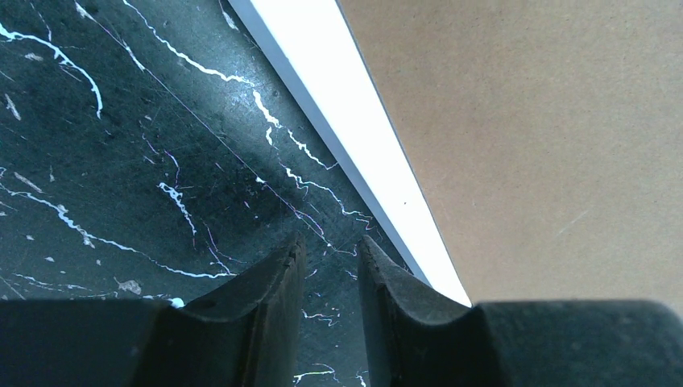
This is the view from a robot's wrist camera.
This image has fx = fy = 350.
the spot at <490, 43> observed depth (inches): 6.4
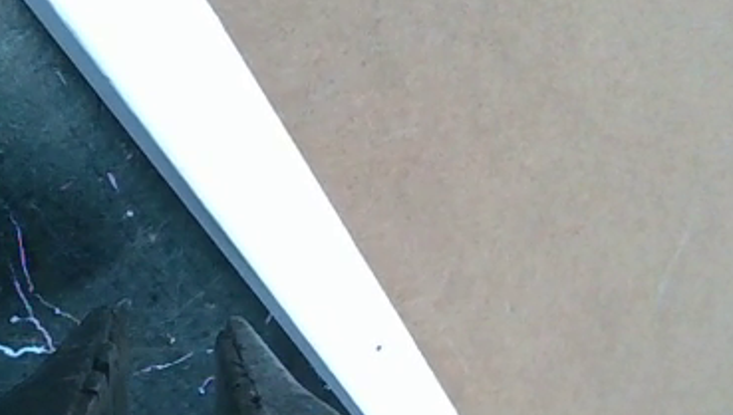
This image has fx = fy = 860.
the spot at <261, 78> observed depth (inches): 6.3
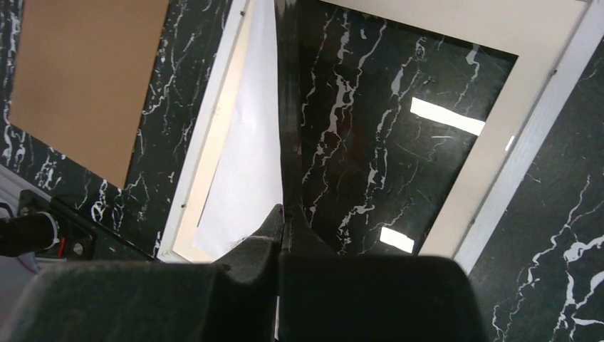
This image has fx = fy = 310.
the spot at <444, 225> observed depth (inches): 12.2
